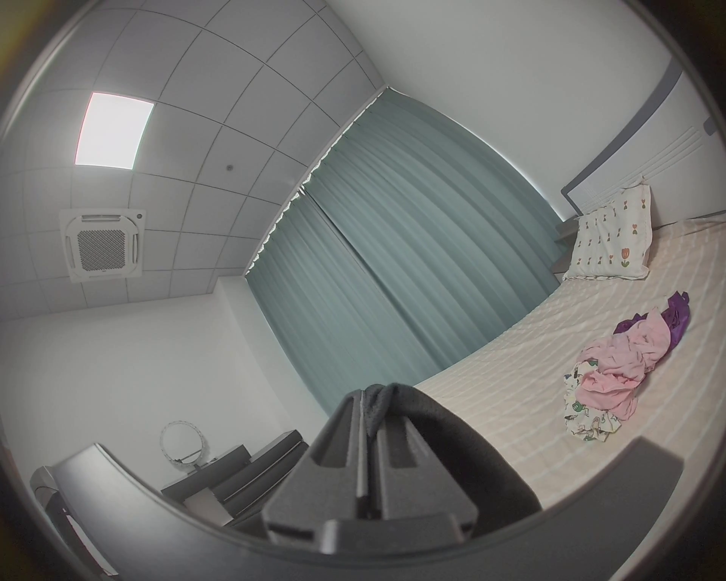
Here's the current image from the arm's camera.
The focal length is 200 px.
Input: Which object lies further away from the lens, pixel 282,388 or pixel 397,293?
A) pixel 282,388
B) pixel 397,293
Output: A
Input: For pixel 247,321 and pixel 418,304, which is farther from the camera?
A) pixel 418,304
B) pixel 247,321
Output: B
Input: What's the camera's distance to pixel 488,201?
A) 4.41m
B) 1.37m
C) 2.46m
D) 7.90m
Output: B
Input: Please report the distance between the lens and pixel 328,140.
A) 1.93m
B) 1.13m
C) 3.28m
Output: A
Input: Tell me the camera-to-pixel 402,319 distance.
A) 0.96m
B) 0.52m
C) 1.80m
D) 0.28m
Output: C
